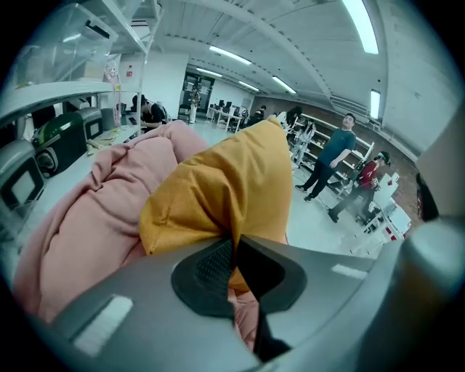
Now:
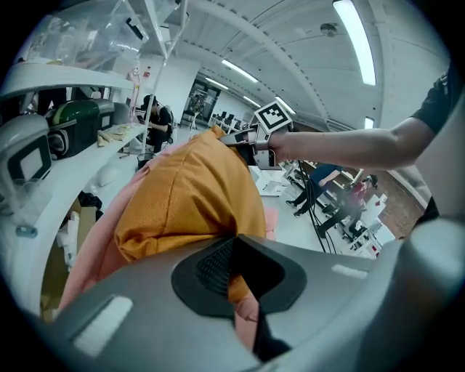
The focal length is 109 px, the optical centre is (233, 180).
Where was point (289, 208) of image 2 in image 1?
[299, 193]
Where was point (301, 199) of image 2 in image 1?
[310, 182]
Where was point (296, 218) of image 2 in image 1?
[306, 203]
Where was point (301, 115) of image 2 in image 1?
[302, 94]
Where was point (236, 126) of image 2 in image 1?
[235, 113]
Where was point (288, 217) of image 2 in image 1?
[298, 203]
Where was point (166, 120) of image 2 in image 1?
[159, 116]
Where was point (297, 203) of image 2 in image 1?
[307, 187]
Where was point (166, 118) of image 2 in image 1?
[158, 114]
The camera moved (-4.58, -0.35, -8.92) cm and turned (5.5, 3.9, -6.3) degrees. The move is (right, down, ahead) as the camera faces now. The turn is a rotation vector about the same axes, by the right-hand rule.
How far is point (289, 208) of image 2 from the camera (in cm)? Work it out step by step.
Same point in image 1: (299, 193)
Lens distortion: too large to triangulate
Depth by eye: about 213.3 cm
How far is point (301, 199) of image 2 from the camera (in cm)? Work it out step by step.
Same point in image 1: (310, 182)
Lens distortion: too large to triangulate
Depth by eye: about 222.8 cm
